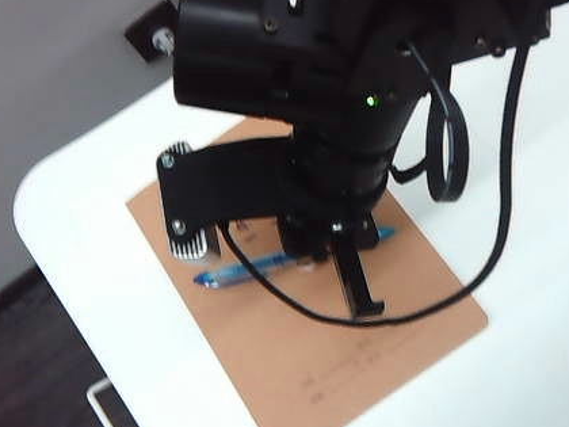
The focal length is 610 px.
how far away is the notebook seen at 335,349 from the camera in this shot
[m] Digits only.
0.44
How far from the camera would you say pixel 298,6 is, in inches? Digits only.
10
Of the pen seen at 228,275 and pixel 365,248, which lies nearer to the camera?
pixel 365,248
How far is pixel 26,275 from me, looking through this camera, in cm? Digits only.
130
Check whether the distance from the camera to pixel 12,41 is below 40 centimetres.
nope
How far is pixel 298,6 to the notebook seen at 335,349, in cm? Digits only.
27
